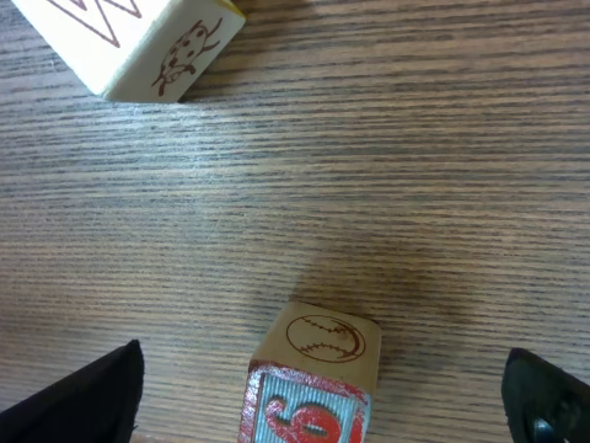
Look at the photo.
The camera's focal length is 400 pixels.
**Question:** Which object lies further away from the lens, point column 178, row 337 or the small wooden cube at column 316, row 371?
**Answer:** Point column 178, row 337.

**Question:** how far away is point column 338, row 419 from the camera in this shot
Write numbers in words.
**Answer:** Nine centimetres.

**Question:** I need to know: is point column 208, row 425 over 27 centimetres from the camera?
**Answer:** No.

